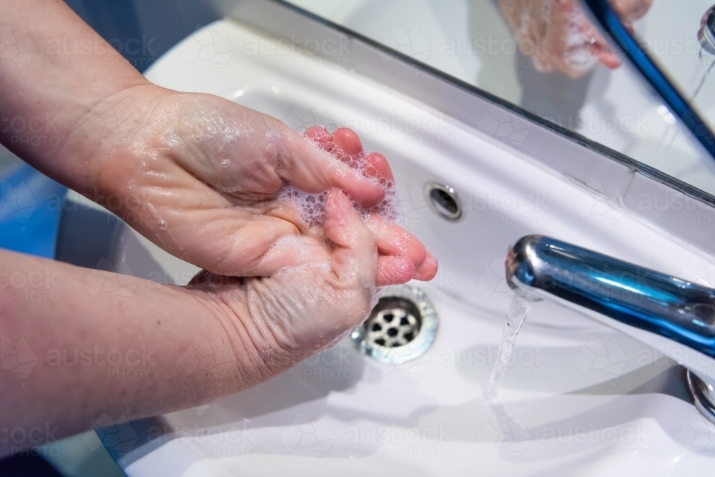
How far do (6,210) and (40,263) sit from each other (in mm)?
275

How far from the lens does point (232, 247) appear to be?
366 mm

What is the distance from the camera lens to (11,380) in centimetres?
26

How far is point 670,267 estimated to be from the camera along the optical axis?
0.38 metres

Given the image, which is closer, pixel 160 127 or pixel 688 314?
pixel 688 314

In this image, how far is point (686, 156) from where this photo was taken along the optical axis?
39 centimetres

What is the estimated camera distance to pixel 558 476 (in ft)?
1.15

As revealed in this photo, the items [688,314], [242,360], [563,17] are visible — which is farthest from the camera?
[563,17]

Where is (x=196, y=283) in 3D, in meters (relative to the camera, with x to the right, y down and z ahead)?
(-0.12, 0.03, 0.39)

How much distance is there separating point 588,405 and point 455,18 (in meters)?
0.35

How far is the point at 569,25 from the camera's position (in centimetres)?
43

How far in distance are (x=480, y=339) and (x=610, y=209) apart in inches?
6.2

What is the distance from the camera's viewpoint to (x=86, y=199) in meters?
0.43

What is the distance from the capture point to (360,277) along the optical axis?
35 centimetres

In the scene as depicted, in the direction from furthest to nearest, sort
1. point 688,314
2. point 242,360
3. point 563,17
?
1. point 563,17
2. point 242,360
3. point 688,314

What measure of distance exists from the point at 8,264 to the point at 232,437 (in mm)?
188

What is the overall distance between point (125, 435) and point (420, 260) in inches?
8.7

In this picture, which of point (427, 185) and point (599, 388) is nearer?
point (599, 388)

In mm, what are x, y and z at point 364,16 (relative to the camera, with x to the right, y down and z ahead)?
(6, -205, 488)

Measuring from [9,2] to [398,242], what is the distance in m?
0.33

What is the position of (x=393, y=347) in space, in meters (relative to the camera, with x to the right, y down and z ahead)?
(0.03, 0.10, 0.48)

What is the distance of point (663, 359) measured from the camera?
36cm

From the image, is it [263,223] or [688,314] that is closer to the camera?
[688,314]
